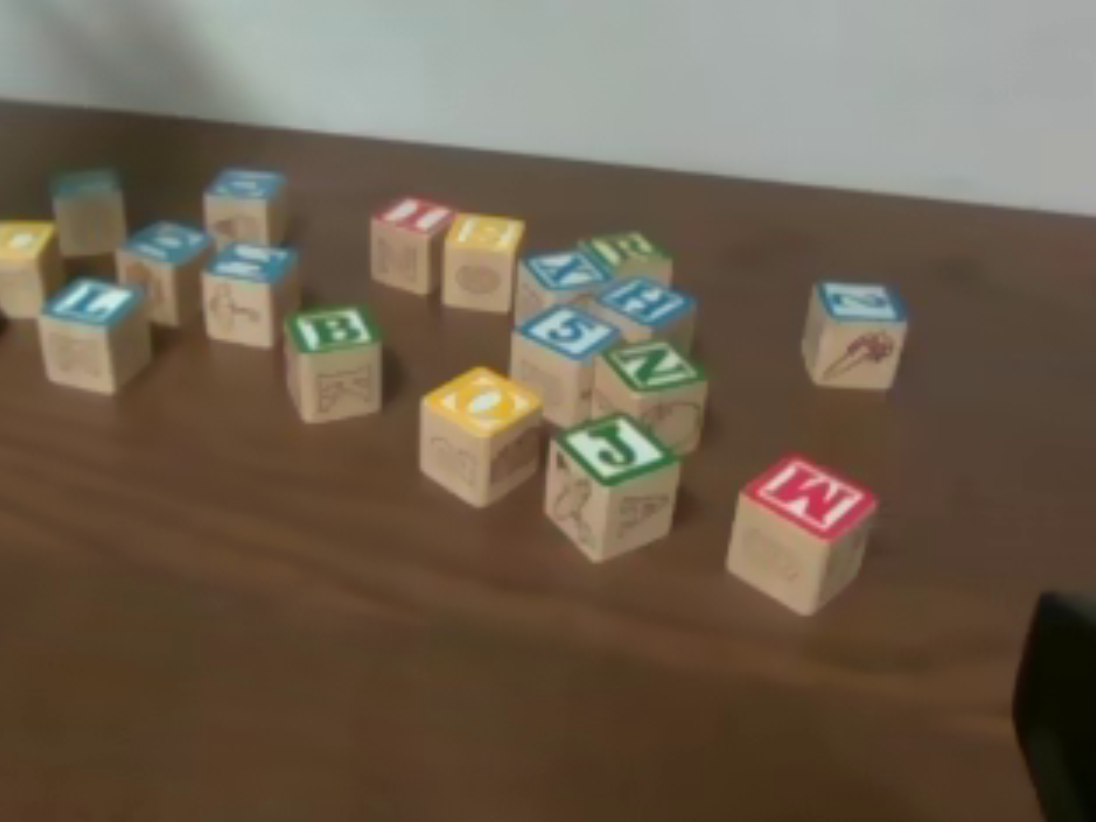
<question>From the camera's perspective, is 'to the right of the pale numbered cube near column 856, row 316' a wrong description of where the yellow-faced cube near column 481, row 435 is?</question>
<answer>yes</answer>
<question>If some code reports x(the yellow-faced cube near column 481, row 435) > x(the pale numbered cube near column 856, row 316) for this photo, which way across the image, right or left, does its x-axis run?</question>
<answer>left</answer>
